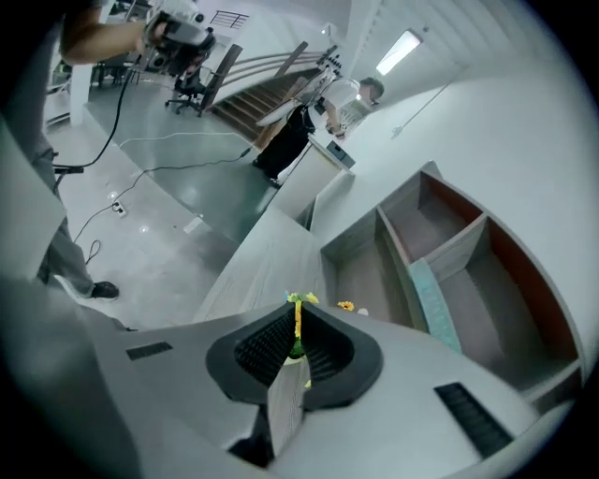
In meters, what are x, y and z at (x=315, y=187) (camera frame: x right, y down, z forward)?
(0.118, -0.381, 1.047)

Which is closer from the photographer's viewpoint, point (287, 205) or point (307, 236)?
point (307, 236)

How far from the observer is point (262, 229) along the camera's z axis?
20.26 inches

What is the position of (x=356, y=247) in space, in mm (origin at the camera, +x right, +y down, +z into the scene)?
(265, 49, 647)

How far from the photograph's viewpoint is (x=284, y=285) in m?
0.447

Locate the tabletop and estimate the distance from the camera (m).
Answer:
[272, 263], 0.465 m

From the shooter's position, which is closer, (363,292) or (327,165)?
(363,292)

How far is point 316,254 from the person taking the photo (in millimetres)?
652

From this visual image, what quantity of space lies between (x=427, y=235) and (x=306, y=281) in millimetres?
452

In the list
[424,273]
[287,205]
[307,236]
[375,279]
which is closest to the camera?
[424,273]

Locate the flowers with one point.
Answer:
(299,300)

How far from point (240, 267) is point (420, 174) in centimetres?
67.7

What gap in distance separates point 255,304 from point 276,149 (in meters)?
1.471

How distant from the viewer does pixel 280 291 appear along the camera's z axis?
0.424 meters

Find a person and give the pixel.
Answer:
(351, 98)

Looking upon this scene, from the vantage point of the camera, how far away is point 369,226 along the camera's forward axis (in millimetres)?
569

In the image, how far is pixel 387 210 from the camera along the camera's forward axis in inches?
19.93

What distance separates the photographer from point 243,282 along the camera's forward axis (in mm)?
366

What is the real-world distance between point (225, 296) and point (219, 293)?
0.61 inches

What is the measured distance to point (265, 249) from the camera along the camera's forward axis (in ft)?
1.562
